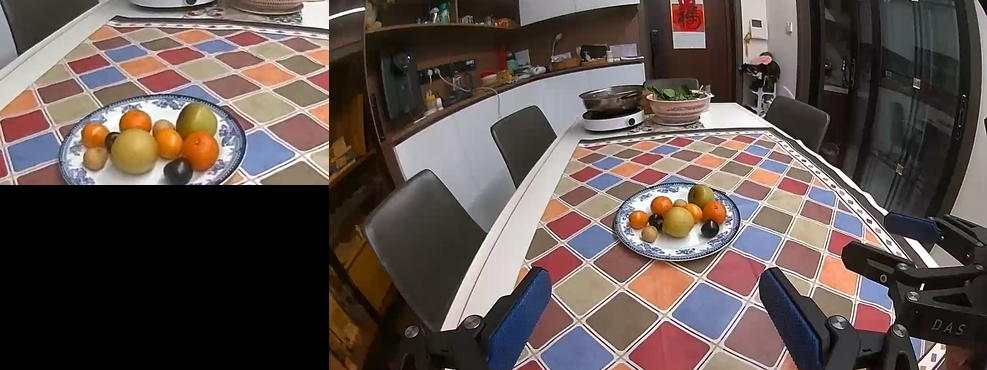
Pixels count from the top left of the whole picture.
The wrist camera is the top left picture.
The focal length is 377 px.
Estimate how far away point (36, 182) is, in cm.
41.0
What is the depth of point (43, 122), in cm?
51.5
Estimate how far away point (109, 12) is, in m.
0.95
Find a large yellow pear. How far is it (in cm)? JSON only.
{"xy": [134, 151], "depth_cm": 38.5}
